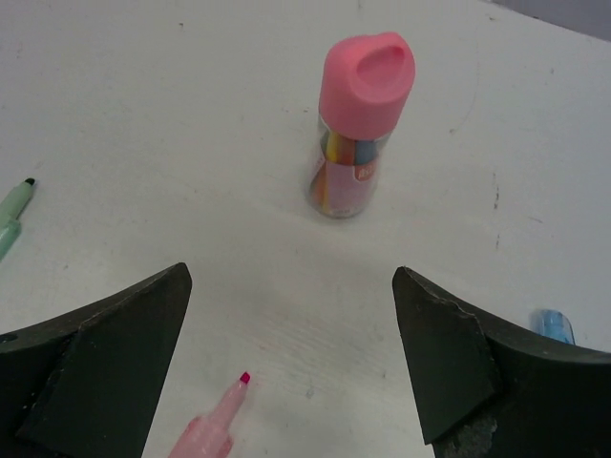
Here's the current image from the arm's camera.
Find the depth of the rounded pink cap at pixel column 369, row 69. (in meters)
about 0.161 meters
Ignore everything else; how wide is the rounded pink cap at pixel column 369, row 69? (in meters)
about 0.040 meters
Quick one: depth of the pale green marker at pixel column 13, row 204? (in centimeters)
about 25.5 centimeters
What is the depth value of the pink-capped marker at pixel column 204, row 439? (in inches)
about 7.9 inches
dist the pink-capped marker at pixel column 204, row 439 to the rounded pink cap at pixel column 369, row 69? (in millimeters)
about 205 millimeters
